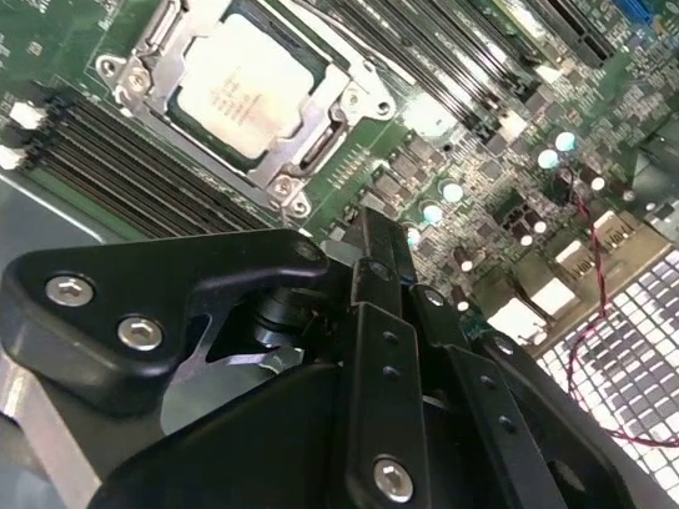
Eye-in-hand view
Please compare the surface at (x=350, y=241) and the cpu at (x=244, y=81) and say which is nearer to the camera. Closer: the surface at (x=350, y=241)
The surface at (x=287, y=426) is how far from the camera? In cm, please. Roughly 7.2 centimeters from the viewpoint.
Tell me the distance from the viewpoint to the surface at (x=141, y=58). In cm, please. About 19.0 centimeters.
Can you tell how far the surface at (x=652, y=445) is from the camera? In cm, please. Roughly 14.6 centimeters.
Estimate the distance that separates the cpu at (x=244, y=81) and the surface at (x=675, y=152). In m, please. Estimated: 0.174 meters.
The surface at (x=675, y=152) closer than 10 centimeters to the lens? No.
